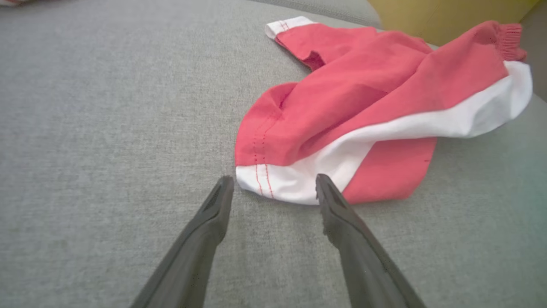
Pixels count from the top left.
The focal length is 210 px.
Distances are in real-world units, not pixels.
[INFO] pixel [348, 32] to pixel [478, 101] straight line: 5.6 inches
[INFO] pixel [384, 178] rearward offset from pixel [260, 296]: 1.1 inches
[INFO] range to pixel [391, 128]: 4.8 inches
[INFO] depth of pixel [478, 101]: 5.5 inches
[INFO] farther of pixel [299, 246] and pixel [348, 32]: Pixel [348, 32]
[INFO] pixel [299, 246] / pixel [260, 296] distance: 1.2 inches
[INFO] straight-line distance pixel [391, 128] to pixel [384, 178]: 1.2 inches
